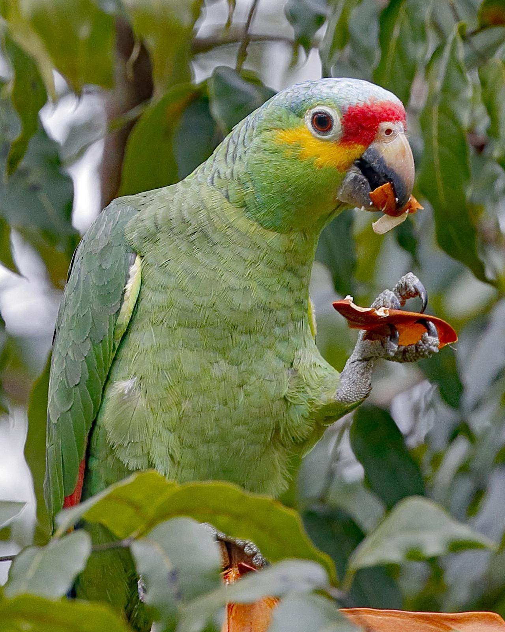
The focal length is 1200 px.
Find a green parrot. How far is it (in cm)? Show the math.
Location: (219, 313)
Opposite edges: (79, 594), (367, 82)
Apparent size = √((367 − 79)² + (594 − 82)²) = 587 px
Real size ≈ 27.2 cm
Depth = focal length × real size ÷ apparent size = 1200 × 27.2 ÷ 587 = 55.6 cm
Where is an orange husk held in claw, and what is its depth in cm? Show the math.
Location: (395, 319)
Opposite edges: (333, 306), (457, 335)
Apparent size = √((457 − 333)² + (335 − 306)²) = 127 px
Real size ≈ 5.4 cm
Depth = focal length × real size ÷ apparent size = 1200 × 5.4 ÷ 127 = 51.0 cm
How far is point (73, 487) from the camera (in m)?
0.582
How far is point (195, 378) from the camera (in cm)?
54.6
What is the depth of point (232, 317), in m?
0.548
